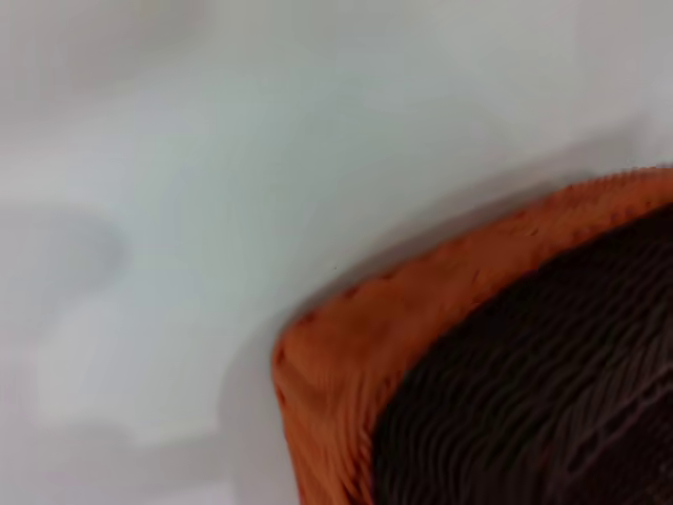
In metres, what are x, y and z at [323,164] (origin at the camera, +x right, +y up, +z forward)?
(-0.009, 0.038, 0.271)

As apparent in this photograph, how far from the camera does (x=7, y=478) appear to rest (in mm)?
231

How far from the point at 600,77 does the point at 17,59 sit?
0.982ft

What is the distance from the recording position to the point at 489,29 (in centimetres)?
30.3

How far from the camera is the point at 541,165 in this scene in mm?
356

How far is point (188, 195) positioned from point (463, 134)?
0.469 ft

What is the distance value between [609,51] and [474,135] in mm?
108

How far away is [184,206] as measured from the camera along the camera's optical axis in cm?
24.1

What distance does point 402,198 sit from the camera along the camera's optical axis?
30.3 centimetres

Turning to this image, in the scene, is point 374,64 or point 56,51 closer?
point 56,51

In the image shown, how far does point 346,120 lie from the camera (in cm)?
27.1

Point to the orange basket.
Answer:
(347, 358)

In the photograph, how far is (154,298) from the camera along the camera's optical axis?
0.797 feet

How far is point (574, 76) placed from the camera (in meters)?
0.350

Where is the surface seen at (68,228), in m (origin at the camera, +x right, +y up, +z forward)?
(-0.094, 0.009, 0.219)

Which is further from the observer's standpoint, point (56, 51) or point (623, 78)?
point (623, 78)

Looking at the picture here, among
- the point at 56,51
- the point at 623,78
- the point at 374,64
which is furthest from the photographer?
the point at 623,78

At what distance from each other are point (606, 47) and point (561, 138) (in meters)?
0.056
